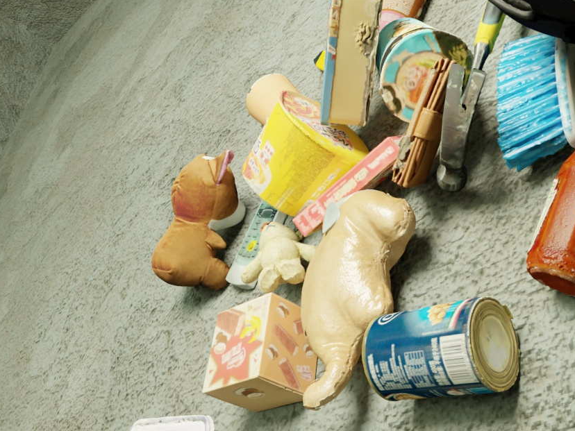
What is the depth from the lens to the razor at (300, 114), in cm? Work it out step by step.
Edge pixels: (283, 109), (320, 113)
Real span parallel to the image plane ~ 5.7 cm
Apparent span = sqrt((320 - 283)**2 + (113 - 109)**2) = 37 px
Focal length ~ 640 px
Distance from the camera = focal length * real span / apparent span = 640 * 5.7 / 37 = 98.6 cm
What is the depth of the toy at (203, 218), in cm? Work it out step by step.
Edge pixels: (226, 149), (189, 286)
Real span parallel to the image plane ~ 20.3 cm
Apparent span = sqrt((226 - 189)**2 + (286 - 149)**2) = 142 px
Distance from the camera = focal length * real span / apparent span = 640 * 20.3 / 142 = 91.5 cm
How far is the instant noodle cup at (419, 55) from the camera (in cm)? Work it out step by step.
Edge pixels: (409, 17), (409, 122)
Real span parallel to the image plane ~ 12.3 cm
Apparent span = 122 - 17 = 105 px
Distance from the camera = focal length * real span / apparent span = 640 * 12.3 / 105 = 75.0 cm
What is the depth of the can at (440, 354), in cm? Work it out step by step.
Edge pixels: (362, 363), (518, 341)
Real span parallel to the image plane ~ 13.1 cm
Apparent span = sqrt((518 - 362)**2 + (363 - 341)**2) = 158 px
Distance from the camera = focal length * real span / apparent span = 640 * 13.1 / 158 = 53.1 cm
